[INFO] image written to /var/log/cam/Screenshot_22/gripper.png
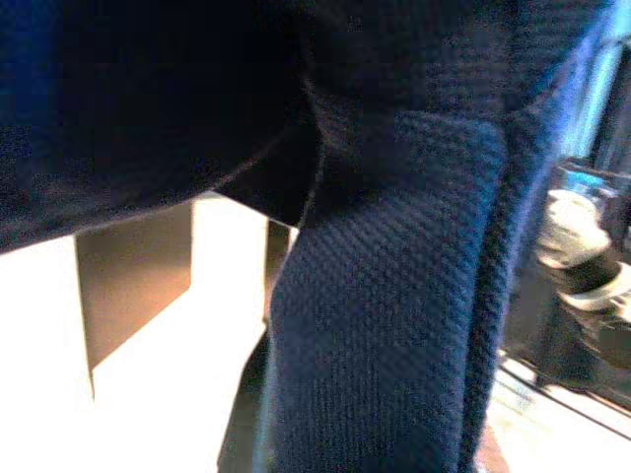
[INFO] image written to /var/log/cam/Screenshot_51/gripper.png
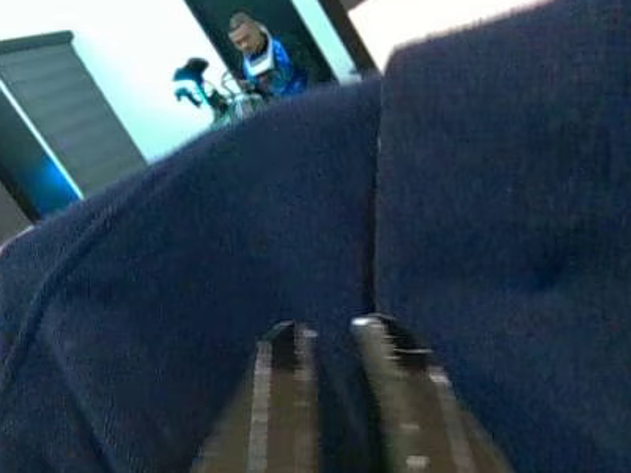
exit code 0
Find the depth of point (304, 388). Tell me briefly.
Maybe 8 cm.
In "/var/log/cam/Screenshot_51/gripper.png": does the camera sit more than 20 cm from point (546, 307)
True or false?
false
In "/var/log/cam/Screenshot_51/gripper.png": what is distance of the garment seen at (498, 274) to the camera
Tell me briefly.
About 10 cm.
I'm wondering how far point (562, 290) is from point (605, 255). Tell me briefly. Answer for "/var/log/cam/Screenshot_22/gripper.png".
About 5 cm apart.
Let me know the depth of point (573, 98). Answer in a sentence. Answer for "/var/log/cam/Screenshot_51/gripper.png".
I'd estimate 9 cm.
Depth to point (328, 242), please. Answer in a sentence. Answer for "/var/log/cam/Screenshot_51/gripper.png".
I'd estimate 10 cm.
